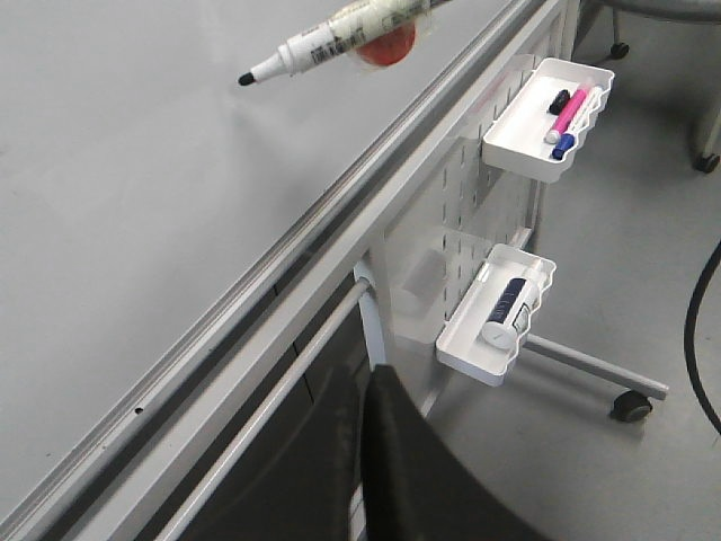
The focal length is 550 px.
Question: Depth reading at point (659, 150)?
Answer: Approx. 162.2 centimetres.

Question: Could you work out the distance between point (677, 409) and point (659, 150)?
Answer: Approx. 84.6 centimetres.

Question: Would you say point (646, 135) is behind point (503, 40), depth-wise, from the camera's view?
Answer: Yes.

Question: Estimate the camera's range to point (601, 186).
Answer: Approx. 154.1 centimetres.

Question: I want to know how far point (601, 186) is from point (704, 434).
Answer: Approx. 72.1 centimetres.

Question: Range to point (493, 255)?
Answer: Approx. 75.0 centimetres.

Question: Let me know the depth of point (704, 434).
Answer: Approx. 103.6 centimetres.

